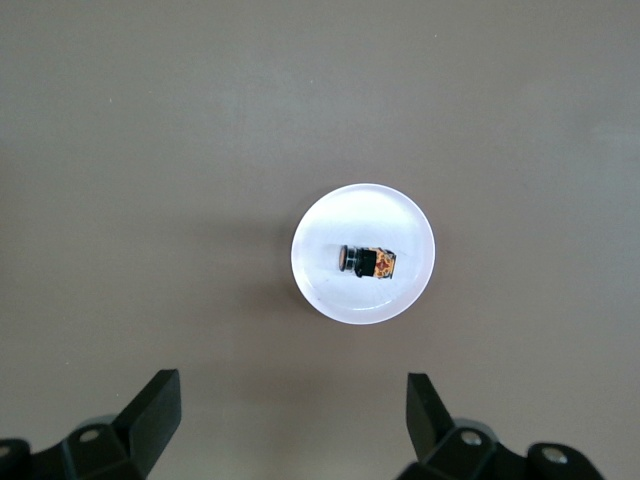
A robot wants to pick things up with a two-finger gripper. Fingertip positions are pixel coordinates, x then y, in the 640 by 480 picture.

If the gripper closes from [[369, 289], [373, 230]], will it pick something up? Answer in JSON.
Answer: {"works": true}

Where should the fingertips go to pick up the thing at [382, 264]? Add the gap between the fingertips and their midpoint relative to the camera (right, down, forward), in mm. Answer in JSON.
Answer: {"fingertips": [[362, 280], [368, 238]], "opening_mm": 56, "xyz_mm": [56, 23, 506]}

